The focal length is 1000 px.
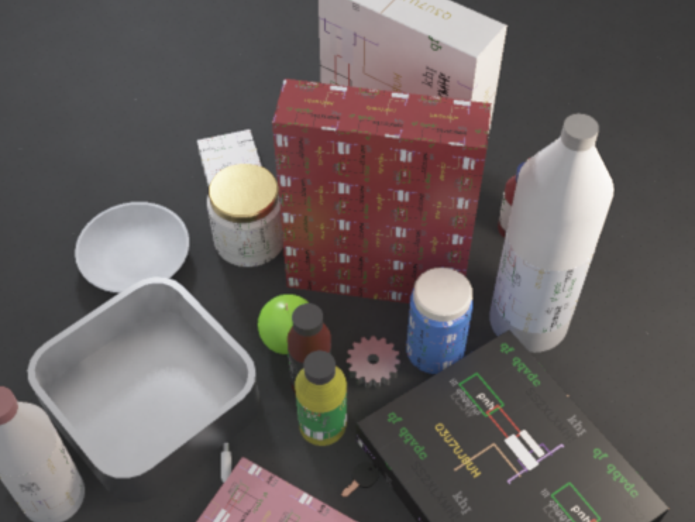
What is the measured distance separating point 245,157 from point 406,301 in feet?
0.900

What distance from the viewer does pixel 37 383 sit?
1.005 metres

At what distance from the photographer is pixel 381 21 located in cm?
99.3

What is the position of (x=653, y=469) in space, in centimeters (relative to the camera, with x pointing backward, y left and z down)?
(-101.3, -31.1, 21.2)

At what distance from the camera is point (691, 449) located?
1026 mm

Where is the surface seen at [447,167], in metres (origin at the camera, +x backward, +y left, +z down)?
(-0.934, -0.094, -0.088)

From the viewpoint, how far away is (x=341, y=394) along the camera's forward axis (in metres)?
0.965

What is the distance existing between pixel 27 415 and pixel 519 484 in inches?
18.12

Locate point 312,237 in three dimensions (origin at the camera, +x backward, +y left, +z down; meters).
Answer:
(-1.059, 0.037, -0.025)

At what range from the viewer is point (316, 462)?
1.019 meters

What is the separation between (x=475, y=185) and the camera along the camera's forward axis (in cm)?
94.8

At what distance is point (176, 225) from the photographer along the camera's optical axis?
46.05 inches

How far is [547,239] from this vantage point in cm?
93.1

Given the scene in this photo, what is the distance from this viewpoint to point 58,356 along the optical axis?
105.0 cm

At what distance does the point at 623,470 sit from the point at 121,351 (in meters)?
0.539
